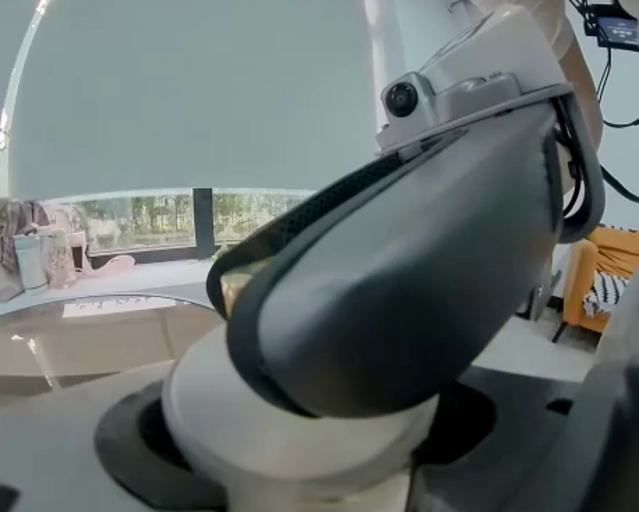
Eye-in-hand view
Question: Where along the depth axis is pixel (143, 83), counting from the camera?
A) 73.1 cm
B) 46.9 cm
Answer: B

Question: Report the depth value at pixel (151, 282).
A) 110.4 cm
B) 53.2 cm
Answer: B

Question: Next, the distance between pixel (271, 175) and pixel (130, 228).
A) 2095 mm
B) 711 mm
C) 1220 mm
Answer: B

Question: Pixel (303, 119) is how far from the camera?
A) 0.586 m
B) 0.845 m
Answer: B

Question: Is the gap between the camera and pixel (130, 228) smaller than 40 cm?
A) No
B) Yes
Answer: A

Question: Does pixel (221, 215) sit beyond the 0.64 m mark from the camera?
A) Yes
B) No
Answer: A

